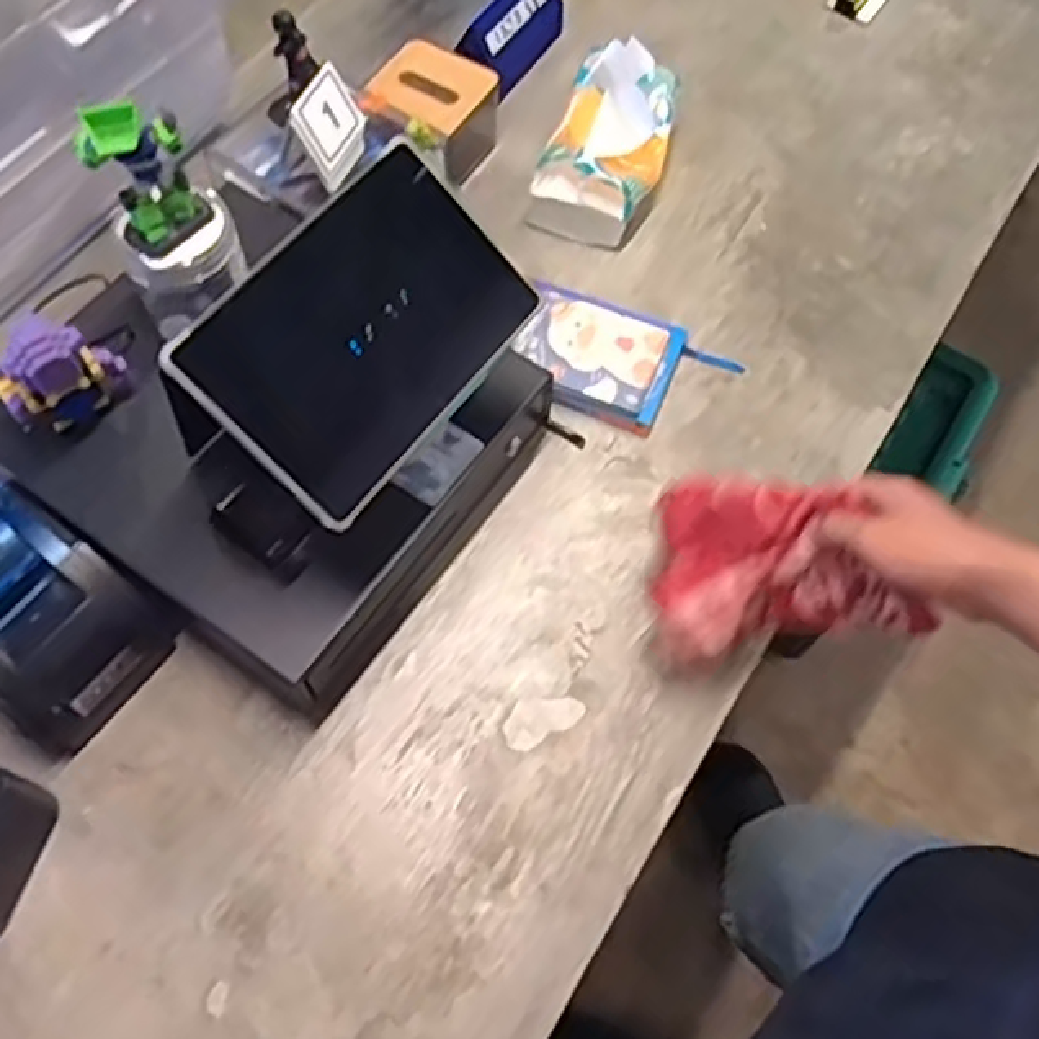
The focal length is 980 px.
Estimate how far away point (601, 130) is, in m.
0.928
